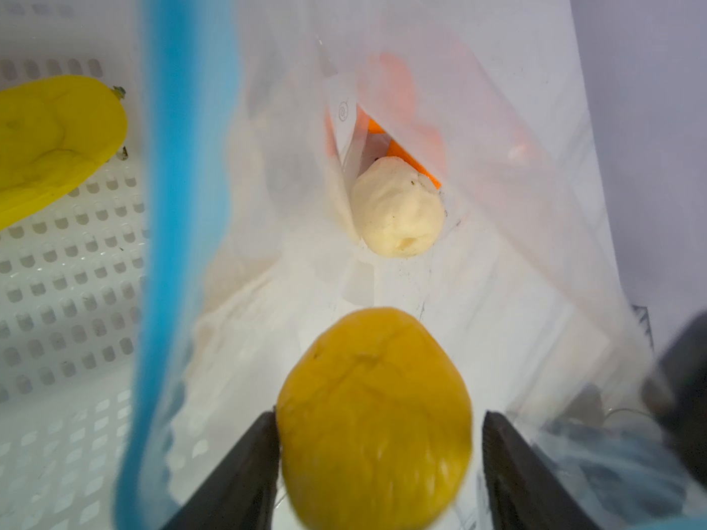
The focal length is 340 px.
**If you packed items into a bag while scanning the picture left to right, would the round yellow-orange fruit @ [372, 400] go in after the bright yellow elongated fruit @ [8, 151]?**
yes

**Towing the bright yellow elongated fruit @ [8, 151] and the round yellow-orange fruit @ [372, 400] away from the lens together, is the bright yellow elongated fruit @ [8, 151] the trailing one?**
no

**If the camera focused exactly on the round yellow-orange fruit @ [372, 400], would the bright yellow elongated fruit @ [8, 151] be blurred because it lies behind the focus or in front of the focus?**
behind the focus

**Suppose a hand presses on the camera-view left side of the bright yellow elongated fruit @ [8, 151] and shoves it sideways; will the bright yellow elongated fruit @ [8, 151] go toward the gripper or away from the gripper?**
toward the gripper

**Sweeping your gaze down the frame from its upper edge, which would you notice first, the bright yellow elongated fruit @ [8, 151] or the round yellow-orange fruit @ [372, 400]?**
the bright yellow elongated fruit

